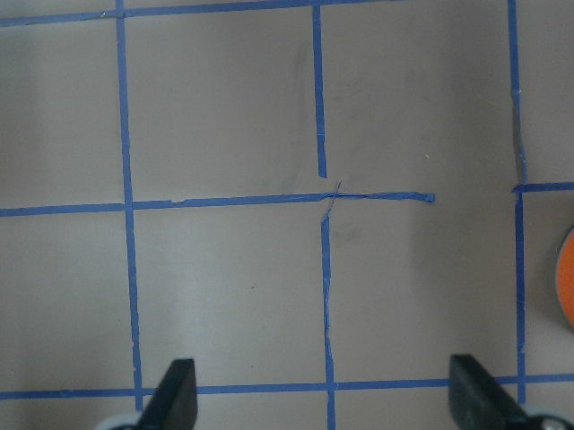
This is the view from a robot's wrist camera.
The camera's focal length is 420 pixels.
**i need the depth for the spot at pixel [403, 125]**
About 505 millimeters from the camera.

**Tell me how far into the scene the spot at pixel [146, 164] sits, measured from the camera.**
515 millimeters.

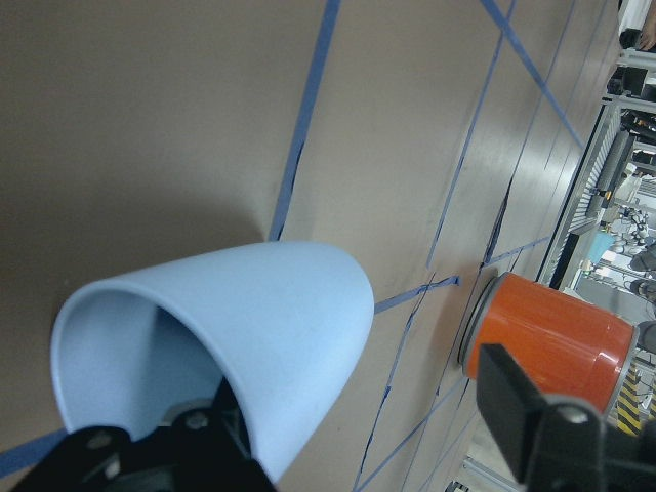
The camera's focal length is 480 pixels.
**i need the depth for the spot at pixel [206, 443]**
About 95 millimeters from the camera.

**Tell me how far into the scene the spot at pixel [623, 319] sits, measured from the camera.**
685 millimeters.

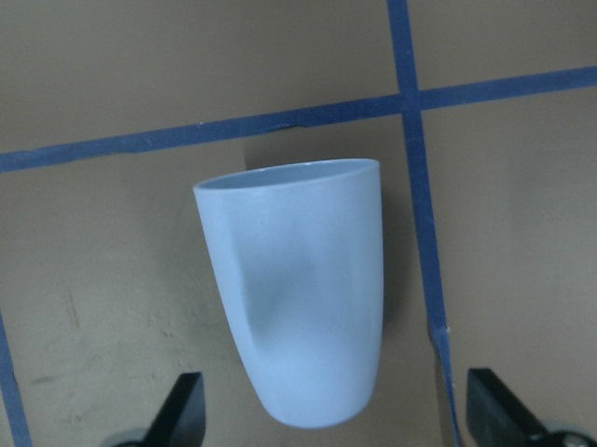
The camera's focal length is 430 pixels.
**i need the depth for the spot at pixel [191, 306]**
About 234 millimeters from the camera.

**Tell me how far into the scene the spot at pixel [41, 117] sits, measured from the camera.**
221 millimeters.

